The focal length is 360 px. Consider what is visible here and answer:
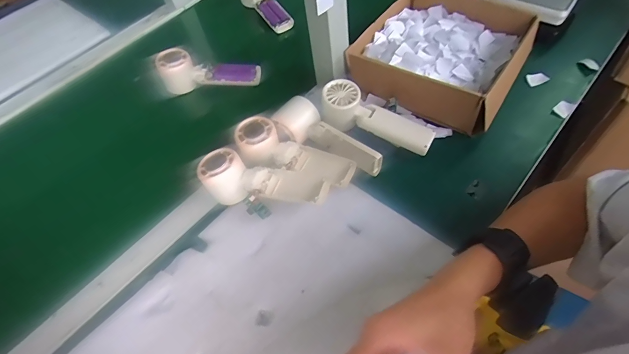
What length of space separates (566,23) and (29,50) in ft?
3.21

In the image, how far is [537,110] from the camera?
526 mm

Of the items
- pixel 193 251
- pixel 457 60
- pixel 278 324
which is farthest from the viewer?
pixel 457 60

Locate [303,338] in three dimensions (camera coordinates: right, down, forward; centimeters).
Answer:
(-1.1, 17.1, 37.7)

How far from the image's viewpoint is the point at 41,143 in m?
0.70

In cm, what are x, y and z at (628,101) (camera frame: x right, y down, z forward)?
(55.5, -13.3, 62.5)

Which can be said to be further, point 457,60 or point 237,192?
point 457,60

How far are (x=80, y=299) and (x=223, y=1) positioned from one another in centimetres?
60.2

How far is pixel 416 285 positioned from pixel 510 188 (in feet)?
0.64

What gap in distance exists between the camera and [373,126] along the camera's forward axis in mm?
490

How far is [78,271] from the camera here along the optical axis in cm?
77.0

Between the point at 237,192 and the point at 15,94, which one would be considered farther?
the point at 15,94

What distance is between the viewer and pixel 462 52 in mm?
543

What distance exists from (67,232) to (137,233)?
0.13 metres

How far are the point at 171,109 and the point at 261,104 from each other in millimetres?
189

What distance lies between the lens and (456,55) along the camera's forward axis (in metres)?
0.54

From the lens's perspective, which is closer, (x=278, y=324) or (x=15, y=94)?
(x=278, y=324)

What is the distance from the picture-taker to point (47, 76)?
2.288 ft

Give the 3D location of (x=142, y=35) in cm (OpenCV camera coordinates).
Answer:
(-33.1, -27.2, 71.2)

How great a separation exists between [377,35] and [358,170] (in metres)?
0.23

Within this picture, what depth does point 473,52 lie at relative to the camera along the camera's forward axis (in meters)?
0.55

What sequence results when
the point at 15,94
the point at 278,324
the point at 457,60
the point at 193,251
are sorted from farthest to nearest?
the point at 15,94 > the point at 457,60 > the point at 193,251 > the point at 278,324

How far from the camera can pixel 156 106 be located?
0.76 metres
